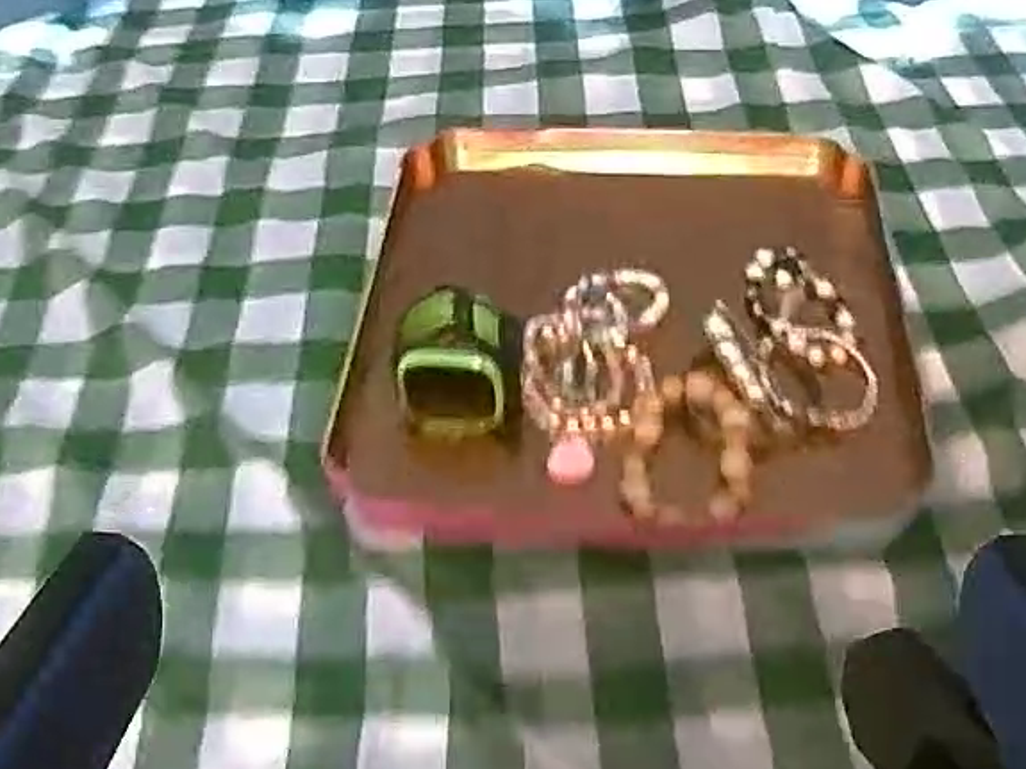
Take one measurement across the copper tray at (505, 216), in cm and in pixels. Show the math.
Actual span: about 25.9 cm
Opposite edges: (355, 335), (908, 342)
Span in pixels = sqrt((908 - 355)^2 + (342 - 335)^2) = 553 px
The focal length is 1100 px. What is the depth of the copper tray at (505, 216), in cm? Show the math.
Depth = focal length * actual span / span in pixels = 1100 * 25.9 / 553 = 51.5 cm
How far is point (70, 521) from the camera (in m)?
0.421
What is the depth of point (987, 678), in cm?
10.3
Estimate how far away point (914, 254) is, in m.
0.541
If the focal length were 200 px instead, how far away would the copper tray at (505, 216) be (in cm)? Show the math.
Depth = focal length * actual span / span in pixels = 200 * 25.9 / 553 = 9.4 cm
